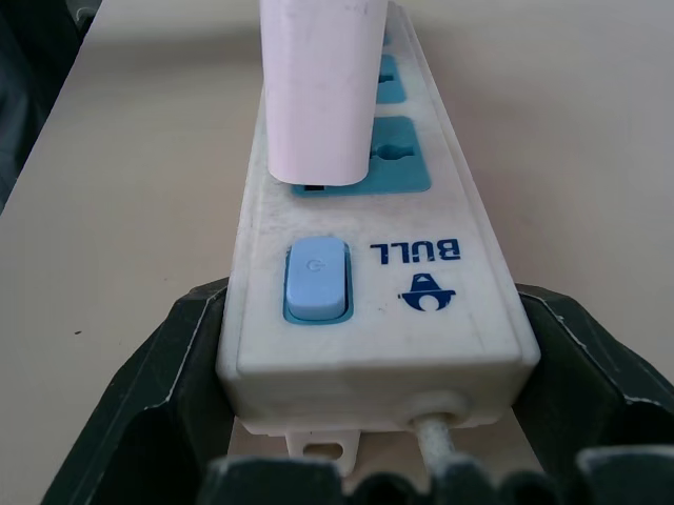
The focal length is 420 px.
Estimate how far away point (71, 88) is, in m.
0.21
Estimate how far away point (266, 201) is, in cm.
9.2
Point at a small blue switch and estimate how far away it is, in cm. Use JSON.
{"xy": [317, 262], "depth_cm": 7.8}
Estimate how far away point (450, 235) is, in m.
0.08
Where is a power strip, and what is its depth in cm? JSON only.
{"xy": [434, 339], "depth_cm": 6.9}
